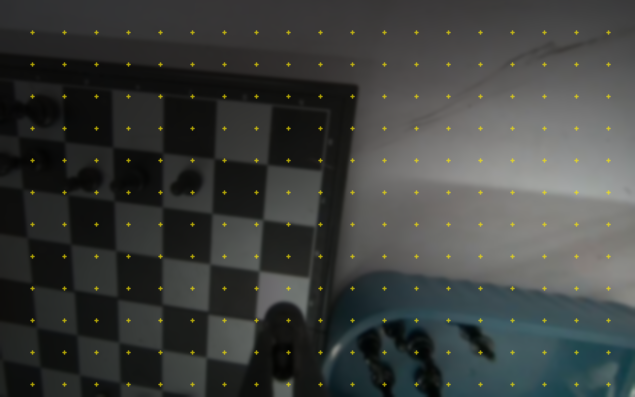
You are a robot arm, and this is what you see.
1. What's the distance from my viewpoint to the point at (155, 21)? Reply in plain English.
The camera is 17.6 cm from the point at (155, 21).
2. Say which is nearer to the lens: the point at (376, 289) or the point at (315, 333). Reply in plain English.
The point at (376, 289) is the nearer one.
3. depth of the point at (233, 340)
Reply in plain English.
Estimated at 20.9 cm.
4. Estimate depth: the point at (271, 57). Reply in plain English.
Roughly 18.5 cm from the viewpoint.
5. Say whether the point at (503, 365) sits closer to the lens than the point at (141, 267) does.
No.
